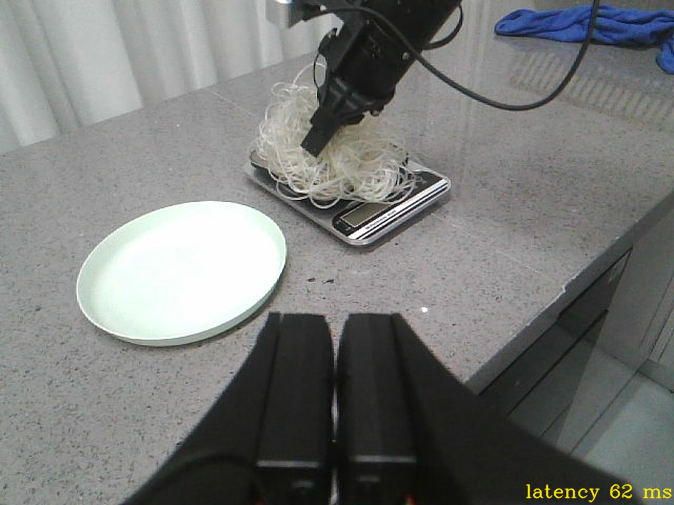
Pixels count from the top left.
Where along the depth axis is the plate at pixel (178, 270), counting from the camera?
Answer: 48.1 centimetres
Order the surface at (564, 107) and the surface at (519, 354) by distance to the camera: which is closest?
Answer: The surface at (519, 354)
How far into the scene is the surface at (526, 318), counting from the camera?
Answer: 41.9 centimetres
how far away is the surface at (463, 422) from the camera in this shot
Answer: 7.4 centimetres
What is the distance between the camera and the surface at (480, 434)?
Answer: 7.2 centimetres
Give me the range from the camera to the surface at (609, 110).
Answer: 70.8 centimetres
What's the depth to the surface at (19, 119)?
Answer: 69.5 centimetres
